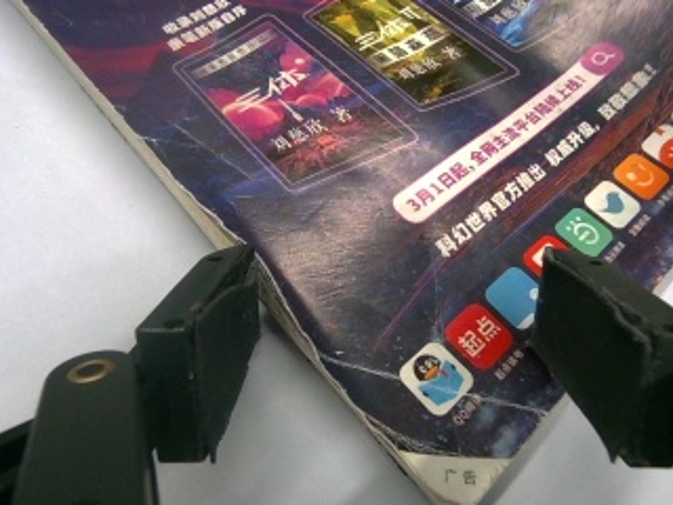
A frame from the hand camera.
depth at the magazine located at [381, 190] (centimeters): 12.2
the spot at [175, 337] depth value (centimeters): 6.4
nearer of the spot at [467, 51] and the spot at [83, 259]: spot at [83, 259]
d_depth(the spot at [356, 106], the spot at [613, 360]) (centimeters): 6.8
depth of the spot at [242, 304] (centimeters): 8.3
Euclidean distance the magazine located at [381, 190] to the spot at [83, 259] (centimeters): 7.7
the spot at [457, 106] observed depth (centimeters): 14.0
